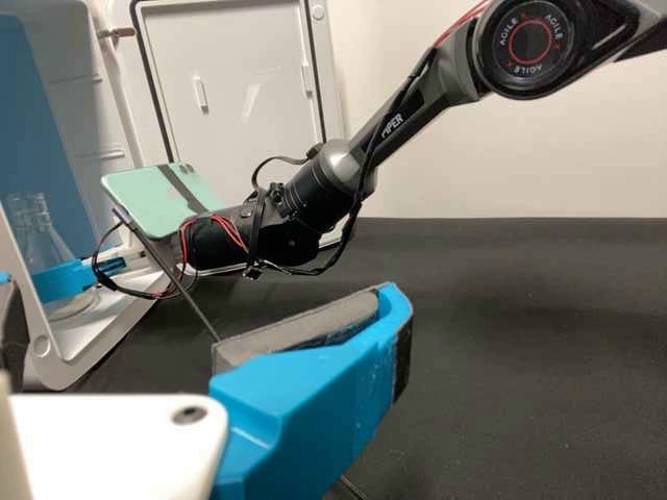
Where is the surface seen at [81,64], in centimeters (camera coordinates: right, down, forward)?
(-29.4, -22.1, 55.7)

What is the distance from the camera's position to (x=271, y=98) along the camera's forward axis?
0.646 meters

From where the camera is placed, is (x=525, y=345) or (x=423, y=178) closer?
(x=525, y=345)

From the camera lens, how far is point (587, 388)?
14.47 inches

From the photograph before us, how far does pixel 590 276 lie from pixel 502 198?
0.233m

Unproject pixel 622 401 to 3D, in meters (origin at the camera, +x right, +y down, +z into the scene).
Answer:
(0.215, 0.111, 0.350)

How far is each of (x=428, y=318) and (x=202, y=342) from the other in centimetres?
24.1

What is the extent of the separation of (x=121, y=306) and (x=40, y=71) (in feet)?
0.970

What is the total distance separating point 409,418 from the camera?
359 mm

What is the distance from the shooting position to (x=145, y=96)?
1.931ft

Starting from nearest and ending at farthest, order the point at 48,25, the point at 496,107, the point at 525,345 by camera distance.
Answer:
the point at 525,345 → the point at 48,25 → the point at 496,107

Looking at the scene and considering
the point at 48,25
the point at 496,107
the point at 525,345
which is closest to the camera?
the point at 525,345

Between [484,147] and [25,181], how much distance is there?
61.7 centimetres

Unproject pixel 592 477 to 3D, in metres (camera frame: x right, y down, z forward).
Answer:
(0.162, 0.140, 0.294)

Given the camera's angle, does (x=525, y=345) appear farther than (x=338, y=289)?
No

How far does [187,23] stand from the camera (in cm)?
58.4

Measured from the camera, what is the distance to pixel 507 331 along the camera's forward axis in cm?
45.1

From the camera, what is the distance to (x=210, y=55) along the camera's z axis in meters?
0.606

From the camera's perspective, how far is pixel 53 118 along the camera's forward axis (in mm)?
583

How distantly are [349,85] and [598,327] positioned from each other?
509 mm

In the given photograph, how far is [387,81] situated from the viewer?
730 millimetres

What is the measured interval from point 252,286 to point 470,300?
0.901 ft
